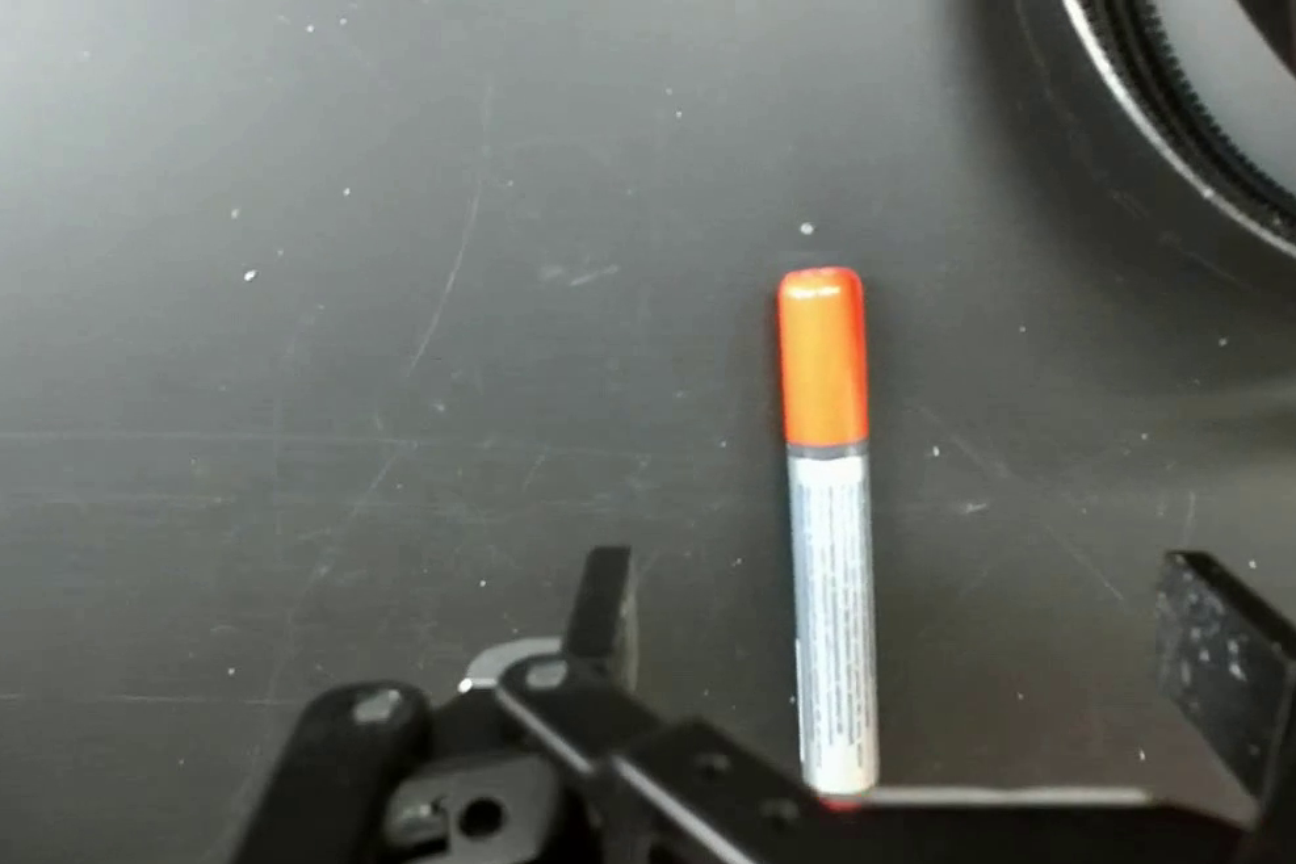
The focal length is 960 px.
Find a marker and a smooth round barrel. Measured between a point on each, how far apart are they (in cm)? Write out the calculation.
Marker: pixel (831, 531), depth ≈ 21.4 cm
Smooth round barrel: pixel (837, 621), depth ≈ 22.0 cm
Offset in the image plane ≈ 2.1 cm
Depth offset = 22.0 - 21.4 = 0.6 cm
Total distance = √(offset in the image plane² + depth offset²) = √(2.1² + 0.6²) = 2.2 cm
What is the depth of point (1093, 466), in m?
0.230
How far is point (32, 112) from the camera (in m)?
0.197
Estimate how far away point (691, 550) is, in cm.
23.1
